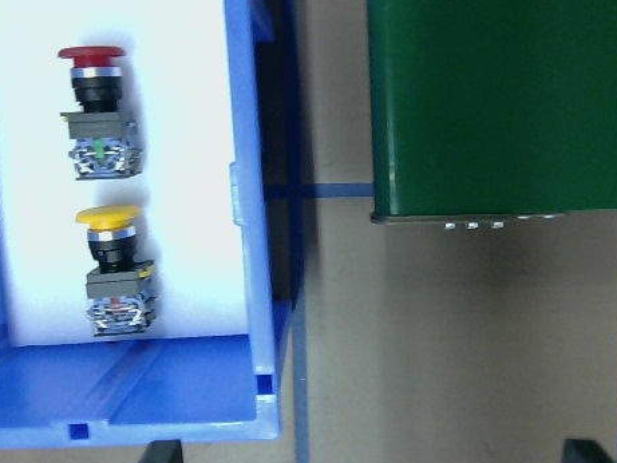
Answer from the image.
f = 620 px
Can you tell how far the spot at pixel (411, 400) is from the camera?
Close to 45.4 centimetres.
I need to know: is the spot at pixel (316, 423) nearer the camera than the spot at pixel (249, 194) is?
no
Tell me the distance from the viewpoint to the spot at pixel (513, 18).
34.2 centimetres.
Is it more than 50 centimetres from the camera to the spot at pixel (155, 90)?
no
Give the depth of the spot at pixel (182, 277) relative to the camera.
I'd estimate 40.7 centimetres.
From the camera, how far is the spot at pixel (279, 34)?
Looks like 41.1 centimetres.
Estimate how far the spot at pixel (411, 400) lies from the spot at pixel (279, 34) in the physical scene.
I get 27.6 centimetres.
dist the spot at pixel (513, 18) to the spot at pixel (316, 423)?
Looks like 30.6 centimetres.
